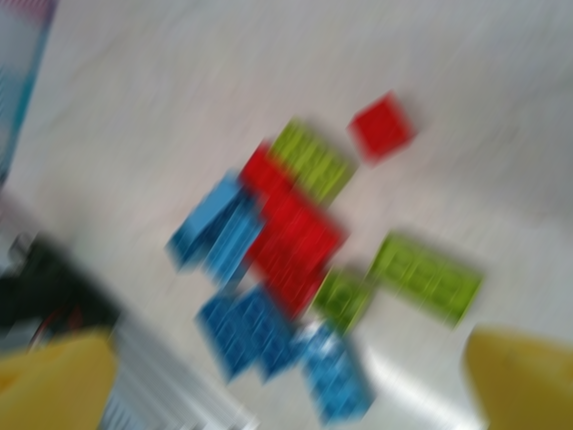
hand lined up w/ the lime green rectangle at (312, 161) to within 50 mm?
Yes.
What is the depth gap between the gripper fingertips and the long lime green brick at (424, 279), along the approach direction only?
118 mm.
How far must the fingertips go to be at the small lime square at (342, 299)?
163 mm.
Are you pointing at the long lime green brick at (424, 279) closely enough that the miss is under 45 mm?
No.
